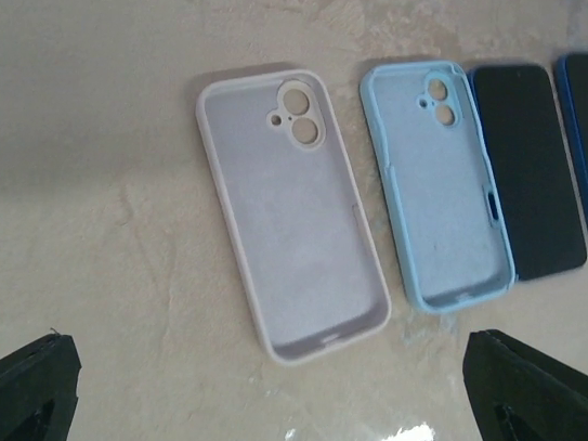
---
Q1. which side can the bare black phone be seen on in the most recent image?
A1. Right

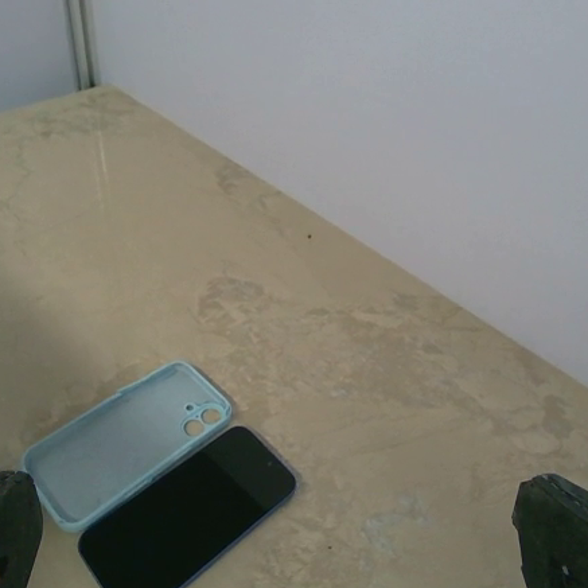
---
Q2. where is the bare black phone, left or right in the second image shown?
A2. Left

